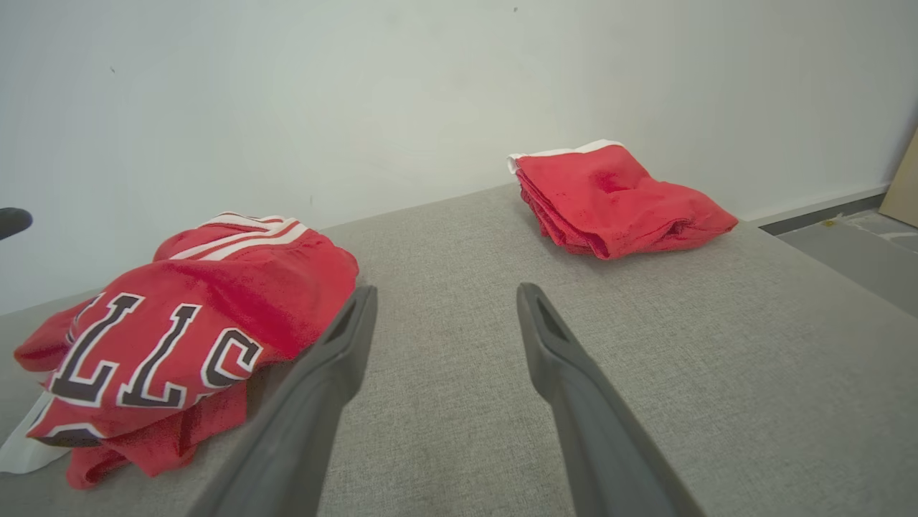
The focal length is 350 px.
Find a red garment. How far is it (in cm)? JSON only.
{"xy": [154, 350], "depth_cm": 16.0}
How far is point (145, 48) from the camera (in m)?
0.443
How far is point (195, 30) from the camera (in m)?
0.444
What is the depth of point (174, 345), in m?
0.163
